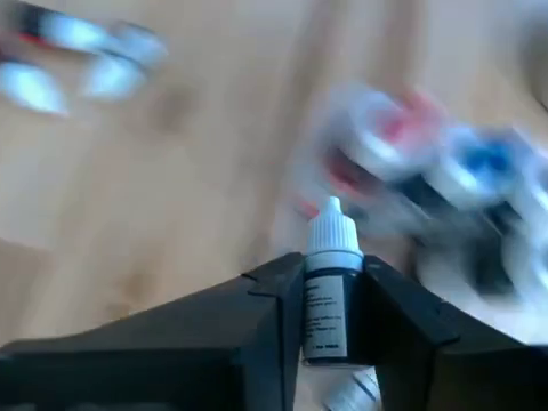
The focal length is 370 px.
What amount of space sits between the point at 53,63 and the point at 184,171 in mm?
94

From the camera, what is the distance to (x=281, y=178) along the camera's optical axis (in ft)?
0.767

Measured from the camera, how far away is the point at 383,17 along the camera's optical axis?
0.281 metres

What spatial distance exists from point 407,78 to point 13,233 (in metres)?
0.269

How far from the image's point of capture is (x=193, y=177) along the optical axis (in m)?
0.221

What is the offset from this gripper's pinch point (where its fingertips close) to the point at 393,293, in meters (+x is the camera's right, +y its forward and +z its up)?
(0.007, -0.031, 0.000)

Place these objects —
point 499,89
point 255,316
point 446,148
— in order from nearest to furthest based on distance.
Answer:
point 255,316 → point 446,148 → point 499,89

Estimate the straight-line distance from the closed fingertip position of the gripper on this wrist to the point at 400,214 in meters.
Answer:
0.093

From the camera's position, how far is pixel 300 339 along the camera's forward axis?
0.282ft

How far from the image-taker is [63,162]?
0.679 feet

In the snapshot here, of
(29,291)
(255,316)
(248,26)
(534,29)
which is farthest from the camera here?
(534,29)

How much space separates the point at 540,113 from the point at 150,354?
0.369 meters

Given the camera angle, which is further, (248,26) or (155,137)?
(248,26)

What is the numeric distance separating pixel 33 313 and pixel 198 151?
0.118 meters

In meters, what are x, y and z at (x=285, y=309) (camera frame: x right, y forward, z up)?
(0.002, 0.069, -0.020)

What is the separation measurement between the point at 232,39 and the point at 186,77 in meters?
0.042

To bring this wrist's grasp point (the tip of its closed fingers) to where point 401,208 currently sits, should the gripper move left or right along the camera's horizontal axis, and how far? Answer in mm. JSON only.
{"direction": "right", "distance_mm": 46}

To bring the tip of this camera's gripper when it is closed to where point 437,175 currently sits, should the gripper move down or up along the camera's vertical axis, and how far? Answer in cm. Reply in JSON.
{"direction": "up", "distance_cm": 3.2}

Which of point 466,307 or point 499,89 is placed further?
point 499,89

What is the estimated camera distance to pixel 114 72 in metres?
0.216

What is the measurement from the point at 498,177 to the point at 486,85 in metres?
0.166

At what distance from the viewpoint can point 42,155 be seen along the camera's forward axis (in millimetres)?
205

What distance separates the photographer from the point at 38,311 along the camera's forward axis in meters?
0.190

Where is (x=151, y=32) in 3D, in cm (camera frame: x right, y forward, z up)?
(-7.5, 23.3, 10.6)

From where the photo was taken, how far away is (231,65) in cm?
24.2

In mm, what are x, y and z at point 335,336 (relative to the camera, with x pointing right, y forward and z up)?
(14, 84, -30)

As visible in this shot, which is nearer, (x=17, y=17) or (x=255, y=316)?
(x=255, y=316)
